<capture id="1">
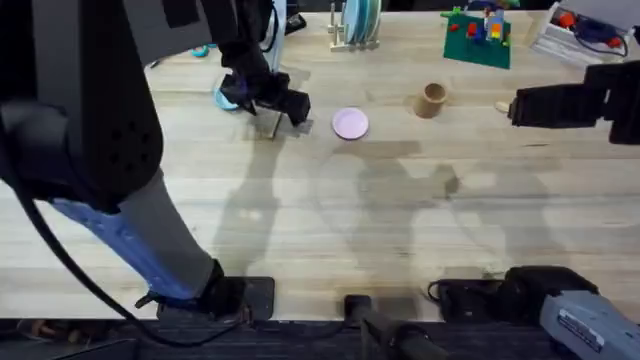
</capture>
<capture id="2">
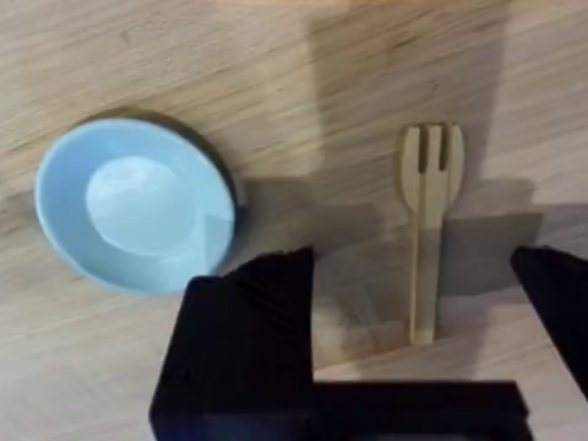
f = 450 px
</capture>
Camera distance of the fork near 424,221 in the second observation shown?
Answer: 19.8 cm
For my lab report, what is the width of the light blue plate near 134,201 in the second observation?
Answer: 7.8 cm
